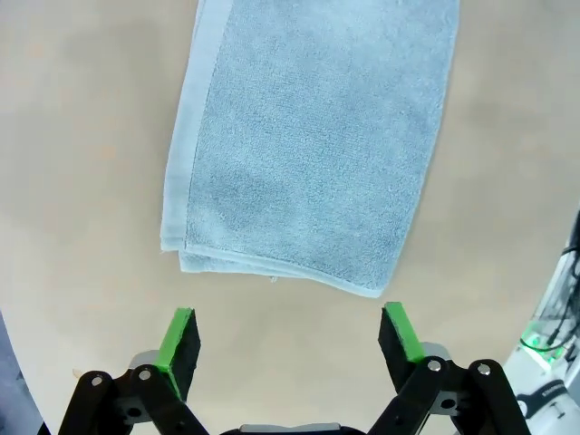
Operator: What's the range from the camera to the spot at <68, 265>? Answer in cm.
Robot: Its depth is about 24.1cm.
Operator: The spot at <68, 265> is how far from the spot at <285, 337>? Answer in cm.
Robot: 20.3cm or so.
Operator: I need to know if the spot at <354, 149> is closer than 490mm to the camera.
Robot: yes
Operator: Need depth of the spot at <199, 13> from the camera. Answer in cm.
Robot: The camera is 18.3cm from the spot at <199, 13>.
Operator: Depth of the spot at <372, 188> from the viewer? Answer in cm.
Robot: I'd estimate 23.4cm.
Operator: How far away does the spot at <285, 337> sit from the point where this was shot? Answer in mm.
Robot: Maybe 277mm.
